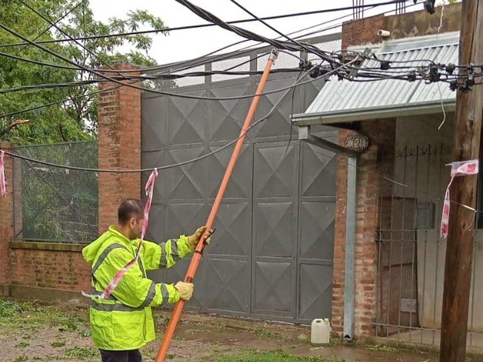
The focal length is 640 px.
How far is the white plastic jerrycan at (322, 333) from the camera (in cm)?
816.4
